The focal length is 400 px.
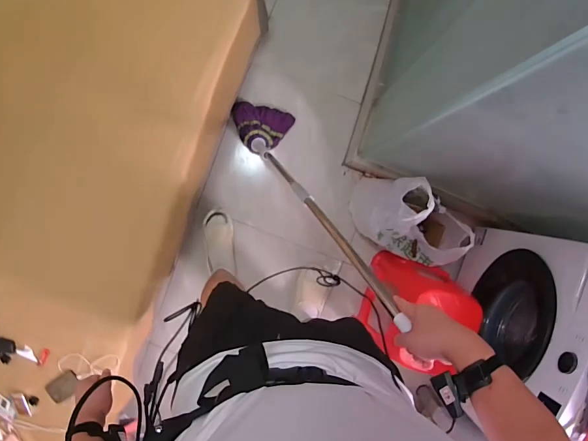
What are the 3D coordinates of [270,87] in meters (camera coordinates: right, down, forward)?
(-0.076, -0.478, 1.389)

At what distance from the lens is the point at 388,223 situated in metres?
1.228

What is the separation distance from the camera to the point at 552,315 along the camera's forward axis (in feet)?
2.828

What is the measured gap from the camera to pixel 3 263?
97.8 cm

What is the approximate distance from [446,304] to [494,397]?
64.4 cm

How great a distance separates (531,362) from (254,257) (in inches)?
39.22

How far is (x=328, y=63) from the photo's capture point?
1396 millimetres

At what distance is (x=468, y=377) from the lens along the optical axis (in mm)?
464

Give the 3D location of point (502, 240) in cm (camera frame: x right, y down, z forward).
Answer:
(71.3, 6.3, 122.8)

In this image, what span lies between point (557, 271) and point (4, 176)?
159.2 centimetres

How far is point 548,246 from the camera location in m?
1.014

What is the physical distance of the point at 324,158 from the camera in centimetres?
143.0

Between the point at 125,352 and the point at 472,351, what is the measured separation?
3.077 ft

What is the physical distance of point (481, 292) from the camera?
4.020ft

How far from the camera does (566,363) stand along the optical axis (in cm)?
74.1

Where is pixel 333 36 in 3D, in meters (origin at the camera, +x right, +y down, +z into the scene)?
(0.166, -0.682, 1.380)
